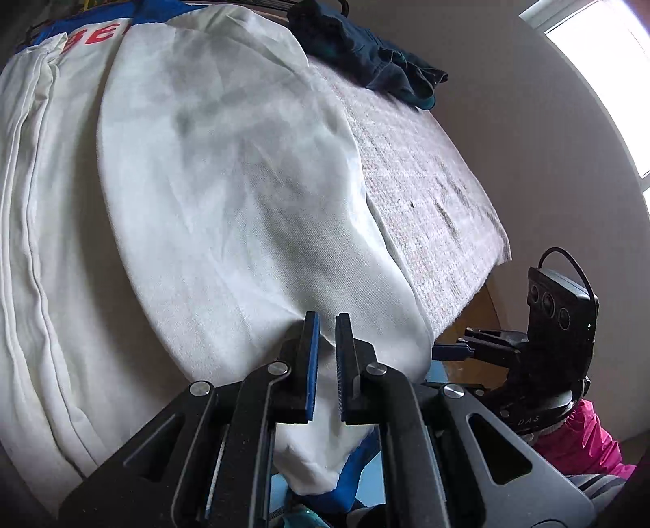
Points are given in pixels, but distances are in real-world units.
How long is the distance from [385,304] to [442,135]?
1.621ft

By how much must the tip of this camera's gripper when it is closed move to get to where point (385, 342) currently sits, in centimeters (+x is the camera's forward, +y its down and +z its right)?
(2.4, 2.1, 4.0)

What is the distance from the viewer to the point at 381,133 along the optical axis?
0.994ft

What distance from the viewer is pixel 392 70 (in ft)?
1.078

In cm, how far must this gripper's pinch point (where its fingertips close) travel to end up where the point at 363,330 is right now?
3.0

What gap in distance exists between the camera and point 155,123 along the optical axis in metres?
0.127

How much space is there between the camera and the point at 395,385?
71 millimetres

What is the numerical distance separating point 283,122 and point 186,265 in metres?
0.131

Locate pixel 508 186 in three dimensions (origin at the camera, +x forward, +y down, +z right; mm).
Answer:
(821, -298, 775)

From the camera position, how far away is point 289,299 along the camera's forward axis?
13.2 centimetres

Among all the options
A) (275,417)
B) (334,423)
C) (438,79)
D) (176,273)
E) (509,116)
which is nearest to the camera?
(275,417)

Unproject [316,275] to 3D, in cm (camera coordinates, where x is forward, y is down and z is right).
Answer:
(14.0, 1.0, -0.5)

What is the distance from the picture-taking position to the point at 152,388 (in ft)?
0.321

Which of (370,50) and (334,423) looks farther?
(370,50)

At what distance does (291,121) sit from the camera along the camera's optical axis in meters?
0.174

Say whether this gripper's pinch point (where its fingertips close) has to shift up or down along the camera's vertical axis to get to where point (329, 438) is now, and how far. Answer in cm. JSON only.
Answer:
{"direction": "down", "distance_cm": 7.4}

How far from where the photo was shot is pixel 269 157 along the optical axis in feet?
0.517

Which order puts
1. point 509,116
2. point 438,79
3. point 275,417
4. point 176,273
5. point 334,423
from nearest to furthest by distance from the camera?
1. point 275,417
2. point 176,273
3. point 334,423
4. point 438,79
5. point 509,116

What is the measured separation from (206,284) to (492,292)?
1.212 m

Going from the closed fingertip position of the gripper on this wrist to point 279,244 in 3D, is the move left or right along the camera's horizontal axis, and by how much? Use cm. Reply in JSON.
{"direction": "left", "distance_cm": 2.6}

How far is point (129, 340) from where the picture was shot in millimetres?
101

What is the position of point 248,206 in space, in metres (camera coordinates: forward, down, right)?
(0.144, -0.031, -0.046)

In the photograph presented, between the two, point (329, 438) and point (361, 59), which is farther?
point (361, 59)

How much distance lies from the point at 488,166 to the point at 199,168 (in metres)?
1.129

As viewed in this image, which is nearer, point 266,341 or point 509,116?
point 266,341

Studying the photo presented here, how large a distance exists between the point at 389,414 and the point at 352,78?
0.425 meters

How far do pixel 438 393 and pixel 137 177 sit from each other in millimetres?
169
